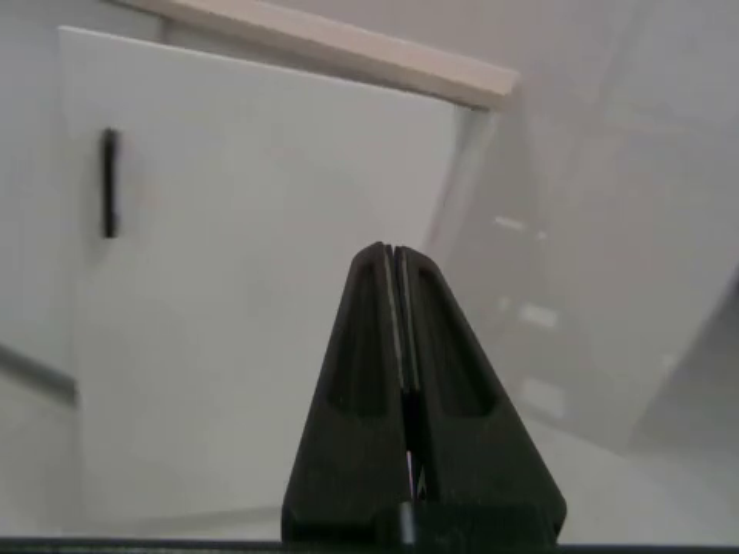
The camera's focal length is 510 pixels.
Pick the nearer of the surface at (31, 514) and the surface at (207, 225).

the surface at (207, 225)

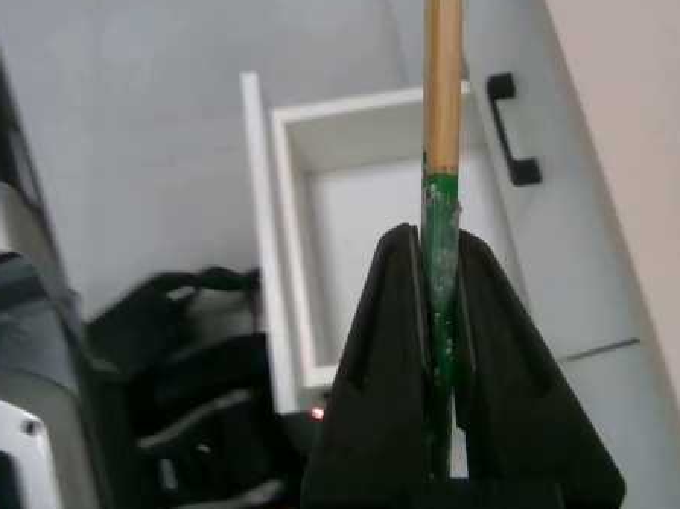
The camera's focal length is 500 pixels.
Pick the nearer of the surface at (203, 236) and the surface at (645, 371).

the surface at (645, 371)

